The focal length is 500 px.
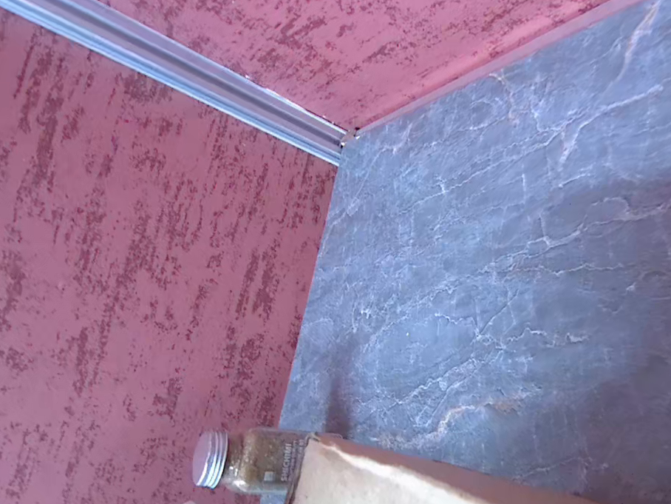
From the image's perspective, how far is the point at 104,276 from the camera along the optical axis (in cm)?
62.0

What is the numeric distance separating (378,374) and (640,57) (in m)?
0.31

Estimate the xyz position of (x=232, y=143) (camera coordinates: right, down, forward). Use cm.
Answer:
(-11.4, -12.1, 68.8)

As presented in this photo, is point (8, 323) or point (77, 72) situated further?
point (77, 72)

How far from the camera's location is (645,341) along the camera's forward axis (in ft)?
0.73

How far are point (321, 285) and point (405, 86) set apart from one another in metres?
0.23

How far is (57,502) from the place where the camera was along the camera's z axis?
0.58 m

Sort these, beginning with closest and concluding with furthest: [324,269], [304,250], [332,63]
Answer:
1. [332,63]
2. [324,269]
3. [304,250]

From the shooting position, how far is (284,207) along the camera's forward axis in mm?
709

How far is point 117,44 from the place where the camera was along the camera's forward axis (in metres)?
0.63

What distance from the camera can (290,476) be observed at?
0.44 m

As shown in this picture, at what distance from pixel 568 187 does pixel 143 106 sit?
505 mm

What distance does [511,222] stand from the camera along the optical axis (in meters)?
0.34

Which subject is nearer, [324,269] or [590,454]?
[590,454]

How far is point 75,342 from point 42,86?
0.24m

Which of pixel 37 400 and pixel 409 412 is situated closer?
pixel 409 412

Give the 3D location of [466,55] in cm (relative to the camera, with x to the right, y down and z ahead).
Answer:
(12.5, -17.1, 46.5)

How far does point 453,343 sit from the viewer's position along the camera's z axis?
36.6 cm

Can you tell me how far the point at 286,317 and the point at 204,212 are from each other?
0.15 m

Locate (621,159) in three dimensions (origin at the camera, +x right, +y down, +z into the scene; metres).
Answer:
(0.170, -0.053, 0.270)

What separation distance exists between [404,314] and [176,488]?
36.7 centimetres

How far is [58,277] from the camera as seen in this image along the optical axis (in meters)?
0.60

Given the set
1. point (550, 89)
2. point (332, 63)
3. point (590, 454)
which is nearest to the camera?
point (590, 454)
